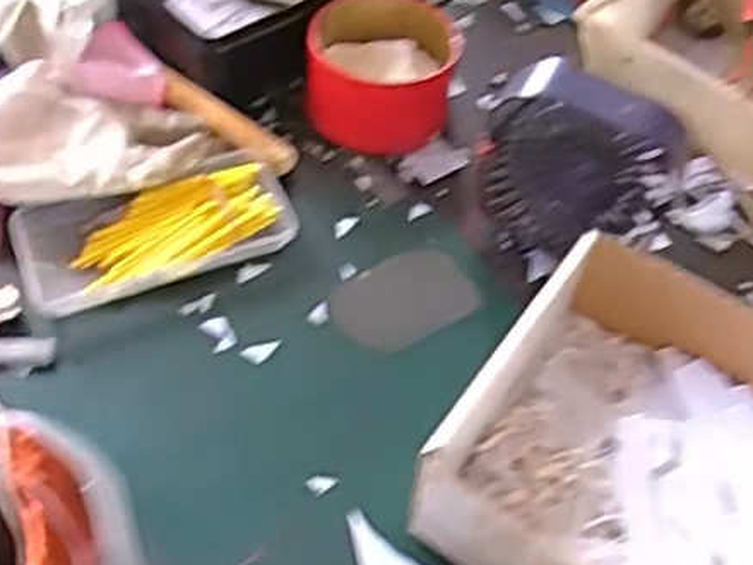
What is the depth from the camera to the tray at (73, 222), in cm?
58.8
